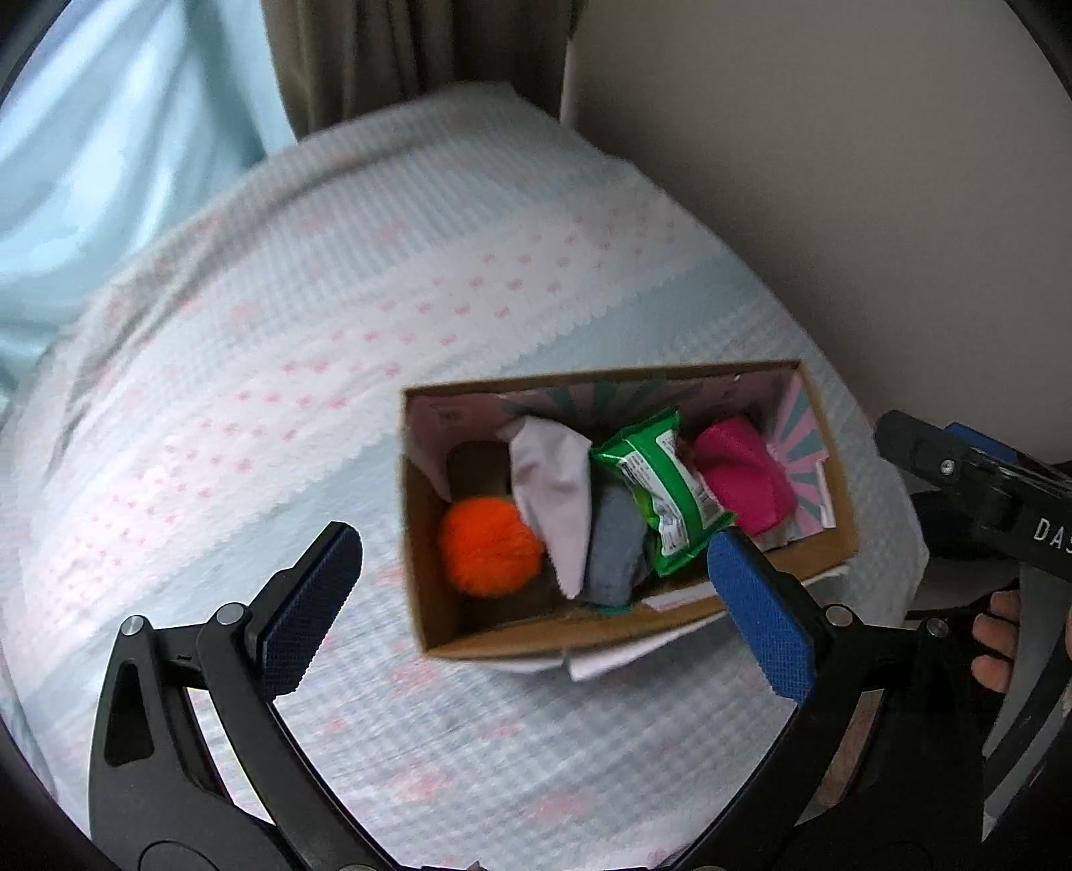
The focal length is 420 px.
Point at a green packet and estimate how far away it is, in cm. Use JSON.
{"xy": [675, 500], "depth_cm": 24.5}
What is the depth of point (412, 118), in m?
0.505
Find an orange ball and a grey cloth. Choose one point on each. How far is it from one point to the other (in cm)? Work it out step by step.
Orange ball: pixel (493, 555), depth ≈ 25.8 cm
Grey cloth: pixel (620, 563), depth ≈ 24.6 cm
Offset in the image plane ≈ 8.1 cm
Depth offset = 25.8 − 24.6 = 1.2 cm
Distance = √(offset in the image plane² + depth offset²) = √(8.1² + 1.2²) = 8.2 cm
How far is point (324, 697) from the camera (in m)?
0.253
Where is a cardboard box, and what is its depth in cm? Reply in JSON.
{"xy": [455, 413], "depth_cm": 28.0}
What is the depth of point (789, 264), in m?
0.520
